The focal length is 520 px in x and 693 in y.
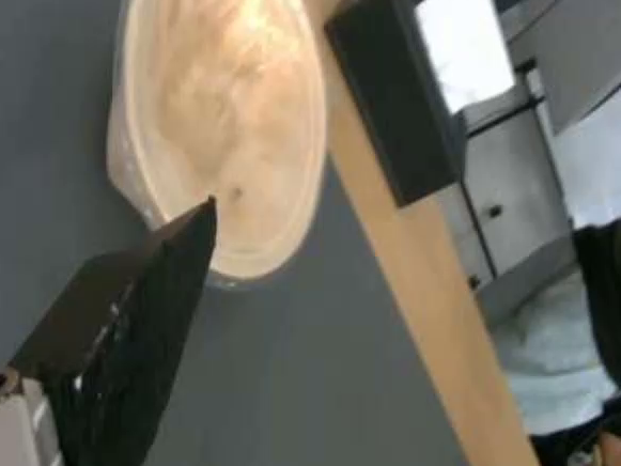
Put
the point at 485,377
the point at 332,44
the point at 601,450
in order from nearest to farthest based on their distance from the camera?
the point at 332,44 < the point at 485,377 < the point at 601,450

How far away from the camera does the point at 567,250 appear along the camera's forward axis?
1359mm

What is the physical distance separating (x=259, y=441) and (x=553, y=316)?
3.774ft

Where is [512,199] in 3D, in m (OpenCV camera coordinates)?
(1.165, -0.147, 2.882)

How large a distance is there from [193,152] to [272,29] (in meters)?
0.10

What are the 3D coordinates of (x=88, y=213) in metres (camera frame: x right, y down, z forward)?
(-0.116, -0.008, 0.290)

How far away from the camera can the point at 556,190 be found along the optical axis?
2765mm

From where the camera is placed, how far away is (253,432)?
13.79 inches

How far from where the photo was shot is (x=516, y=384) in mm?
1349

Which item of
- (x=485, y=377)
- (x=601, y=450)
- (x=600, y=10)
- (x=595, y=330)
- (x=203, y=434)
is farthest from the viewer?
(x=601, y=450)

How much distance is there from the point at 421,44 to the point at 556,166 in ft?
7.51

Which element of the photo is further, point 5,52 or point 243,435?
point 243,435

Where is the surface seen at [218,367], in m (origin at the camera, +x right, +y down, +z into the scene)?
(-0.057, 0.064, 0.338)

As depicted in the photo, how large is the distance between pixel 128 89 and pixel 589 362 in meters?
1.29

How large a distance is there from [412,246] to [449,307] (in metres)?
0.12

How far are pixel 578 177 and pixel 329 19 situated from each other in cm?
238.3

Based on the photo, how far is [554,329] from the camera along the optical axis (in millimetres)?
1278

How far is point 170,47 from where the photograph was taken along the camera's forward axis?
1.030ft

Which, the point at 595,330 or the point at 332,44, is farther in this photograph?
the point at 595,330

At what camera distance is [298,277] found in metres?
0.43

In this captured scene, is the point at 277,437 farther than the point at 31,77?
Yes

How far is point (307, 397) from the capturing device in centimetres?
40.3

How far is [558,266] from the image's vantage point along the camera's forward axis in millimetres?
1347
